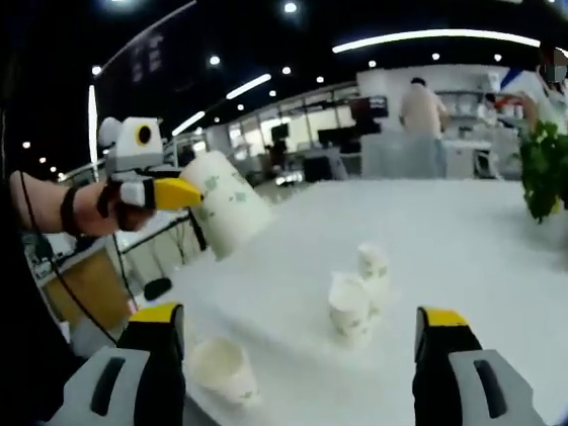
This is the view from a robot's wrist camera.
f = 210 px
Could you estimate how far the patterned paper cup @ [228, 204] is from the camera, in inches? roughly 6.6 inches
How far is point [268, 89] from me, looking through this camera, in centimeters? roughly 522.4 centimeters
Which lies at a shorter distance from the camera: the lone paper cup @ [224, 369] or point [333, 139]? the lone paper cup @ [224, 369]
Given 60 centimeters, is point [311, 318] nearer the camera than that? yes
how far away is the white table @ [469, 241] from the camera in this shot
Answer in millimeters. roughly 389 millimeters
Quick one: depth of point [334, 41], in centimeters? roughly 291.6 centimeters
